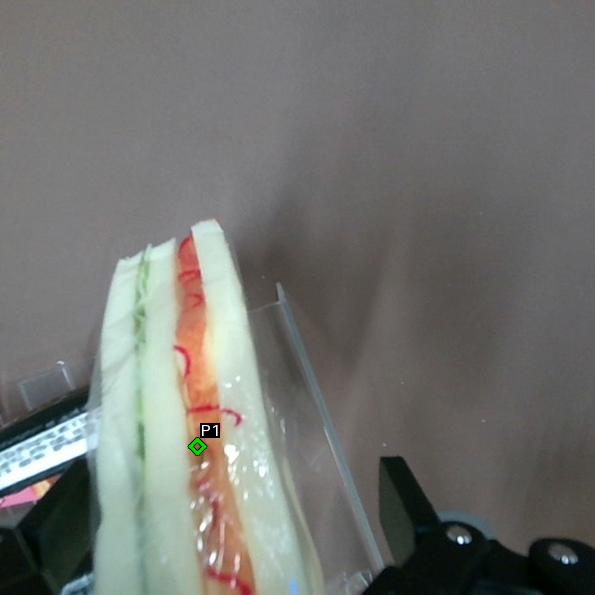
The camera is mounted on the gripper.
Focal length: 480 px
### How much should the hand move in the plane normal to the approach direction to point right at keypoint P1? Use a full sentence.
In the wrist camera view, aligning the jaws with keypoint P1 takes a move of 1.2 cm left and 1.4 cm up.

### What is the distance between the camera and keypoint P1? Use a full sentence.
The camera is separated from keypoint P1 by 13.3 cm.

